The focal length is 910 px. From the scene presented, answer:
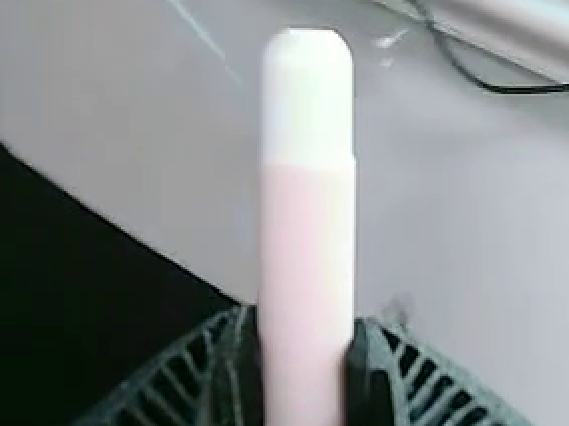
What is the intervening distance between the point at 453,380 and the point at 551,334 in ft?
1.169

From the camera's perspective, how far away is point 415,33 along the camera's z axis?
41.2 centimetres

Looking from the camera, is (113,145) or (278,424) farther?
(113,145)

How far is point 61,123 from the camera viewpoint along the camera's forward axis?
59.0cm

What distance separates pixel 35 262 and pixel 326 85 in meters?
0.504

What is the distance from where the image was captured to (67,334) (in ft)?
1.855

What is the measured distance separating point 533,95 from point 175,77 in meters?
0.216

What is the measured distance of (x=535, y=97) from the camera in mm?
392

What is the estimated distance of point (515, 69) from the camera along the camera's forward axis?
38.0 centimetres

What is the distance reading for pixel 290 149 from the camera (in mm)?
128

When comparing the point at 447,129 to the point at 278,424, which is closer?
the point at 278,424

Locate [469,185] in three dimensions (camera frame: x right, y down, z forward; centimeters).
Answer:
(8.9, -1.3, 43.5)

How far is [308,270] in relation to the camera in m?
0.129

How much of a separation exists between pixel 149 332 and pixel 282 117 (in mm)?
462

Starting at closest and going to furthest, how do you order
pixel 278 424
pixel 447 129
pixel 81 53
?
pixel 278 424 → pixel 447 129 → pixel 81 53

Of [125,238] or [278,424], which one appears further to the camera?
[125,238]

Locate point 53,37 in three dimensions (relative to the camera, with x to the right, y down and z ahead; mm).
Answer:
(-138, -106, 556)

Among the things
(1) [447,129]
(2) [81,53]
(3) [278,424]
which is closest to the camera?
(3) [278,424]

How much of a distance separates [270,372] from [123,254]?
0.492m

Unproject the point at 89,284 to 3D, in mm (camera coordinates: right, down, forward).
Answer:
(-123, 45, 592)

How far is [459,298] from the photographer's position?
471 millimetres

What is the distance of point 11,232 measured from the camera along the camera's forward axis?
61.6cm

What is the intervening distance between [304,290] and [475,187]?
317 millimetres
